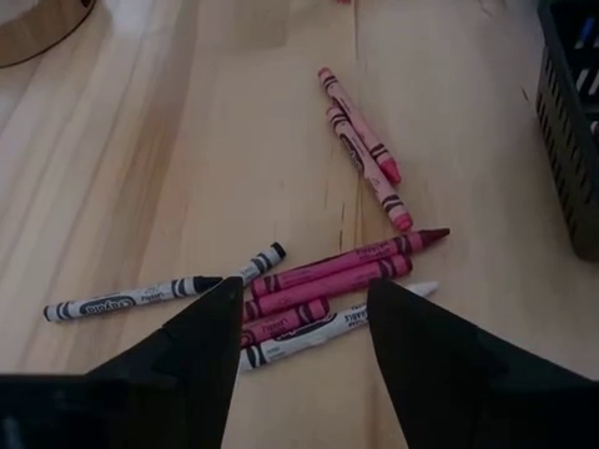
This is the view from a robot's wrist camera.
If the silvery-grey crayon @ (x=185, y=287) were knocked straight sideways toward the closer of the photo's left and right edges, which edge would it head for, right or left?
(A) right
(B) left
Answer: B
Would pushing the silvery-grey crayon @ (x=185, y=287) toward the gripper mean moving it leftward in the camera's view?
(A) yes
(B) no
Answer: B
